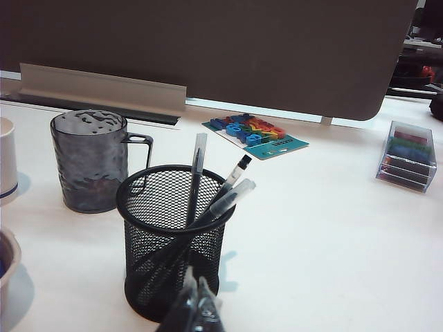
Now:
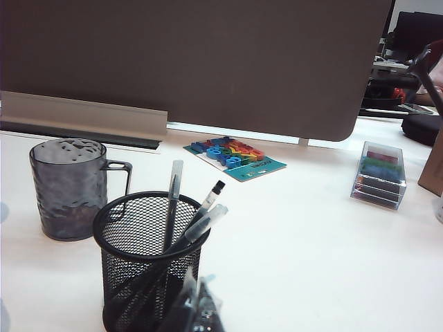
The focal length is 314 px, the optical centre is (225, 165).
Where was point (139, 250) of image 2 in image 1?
[161, 223]
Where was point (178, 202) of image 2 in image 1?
[201, 176]
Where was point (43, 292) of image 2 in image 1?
[65, 263]
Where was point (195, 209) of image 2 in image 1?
[219, 184]
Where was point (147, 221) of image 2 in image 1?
[169, 195]
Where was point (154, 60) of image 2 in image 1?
[173, 32]
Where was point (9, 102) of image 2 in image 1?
[27, 74]
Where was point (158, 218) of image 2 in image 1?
[180, 193]
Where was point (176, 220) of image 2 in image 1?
[199, 196]
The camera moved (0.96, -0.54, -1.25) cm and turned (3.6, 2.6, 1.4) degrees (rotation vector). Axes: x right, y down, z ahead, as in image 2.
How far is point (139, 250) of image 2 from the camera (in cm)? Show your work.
In image 1: (161, 223)
Lens distortion: small
Without the rotation = (161, 223) rotated by (-3.6, -2.6, -1.4) degrees = (147, 246)
Disparity in x = 147 - 139 = 8 px, too small to triangulate
Estimated depth ≈ 29.8 cm
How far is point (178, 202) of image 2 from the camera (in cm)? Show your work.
In image 1: (201, 176)
Lens distortion: small
Without the rotation = (201, 176) rotated by (-3.6, -2.6, -1.4) degrees = (187, 197)
Disparity in x = 187 - 178 = 9 px, too small to triangulate
Estimated depth ≈ 28.5 cm
